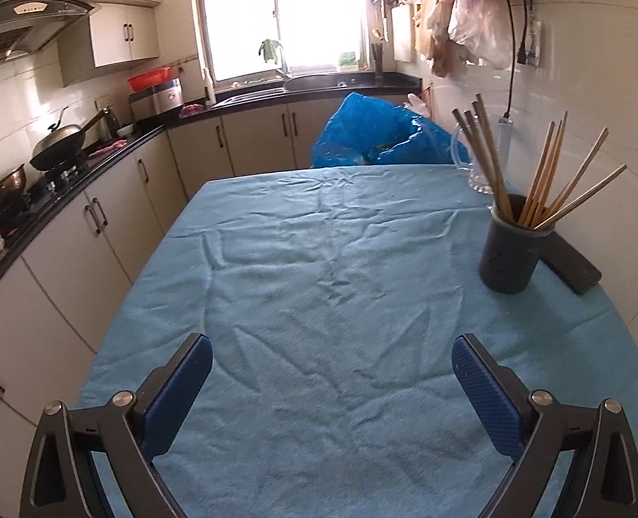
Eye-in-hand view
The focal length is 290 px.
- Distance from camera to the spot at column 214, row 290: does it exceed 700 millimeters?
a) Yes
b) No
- b) No
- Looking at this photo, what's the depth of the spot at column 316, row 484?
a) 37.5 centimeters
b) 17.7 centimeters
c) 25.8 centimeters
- b) 17.7 centimeters
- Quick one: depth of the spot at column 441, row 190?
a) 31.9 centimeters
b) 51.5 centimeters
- b) 51.5 centimeters
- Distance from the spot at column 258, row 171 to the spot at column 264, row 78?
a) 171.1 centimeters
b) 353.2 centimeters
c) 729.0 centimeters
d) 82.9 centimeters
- d) 82.9 centimeters
